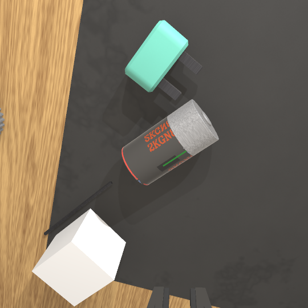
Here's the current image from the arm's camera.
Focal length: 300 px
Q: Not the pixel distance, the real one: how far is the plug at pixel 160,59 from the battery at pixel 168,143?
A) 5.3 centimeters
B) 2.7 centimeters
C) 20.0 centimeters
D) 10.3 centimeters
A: A)
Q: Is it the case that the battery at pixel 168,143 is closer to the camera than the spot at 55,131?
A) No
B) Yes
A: B)
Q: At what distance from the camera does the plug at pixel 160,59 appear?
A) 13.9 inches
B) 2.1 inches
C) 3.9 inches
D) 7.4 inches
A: D)
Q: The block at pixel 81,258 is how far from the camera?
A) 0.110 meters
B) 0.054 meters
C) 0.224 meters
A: C)
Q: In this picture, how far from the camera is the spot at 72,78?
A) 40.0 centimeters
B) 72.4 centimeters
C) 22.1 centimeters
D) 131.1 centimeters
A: C)
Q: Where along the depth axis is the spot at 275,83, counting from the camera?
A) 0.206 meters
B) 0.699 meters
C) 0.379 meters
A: A)
